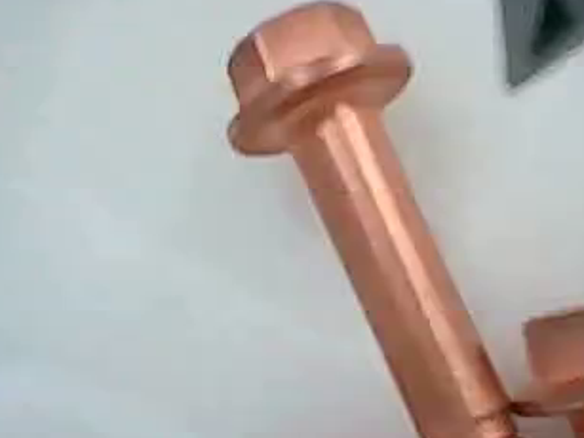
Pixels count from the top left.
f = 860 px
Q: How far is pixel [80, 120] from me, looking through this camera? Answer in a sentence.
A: From where the picture was taken, pixel [80, 120] is about 20.7 centimeters away.
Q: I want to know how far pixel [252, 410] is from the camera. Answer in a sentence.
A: Looking through the camera, pixel [252, 410] is about 21.0 centimeters away.
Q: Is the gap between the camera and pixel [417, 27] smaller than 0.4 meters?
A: Yes.
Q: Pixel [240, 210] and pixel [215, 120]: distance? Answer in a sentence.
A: Taking depth into account, pixel [240, 210] and pixel [215, 120] are 2.3 centimeters apart.
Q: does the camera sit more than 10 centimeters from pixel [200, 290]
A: Yes.
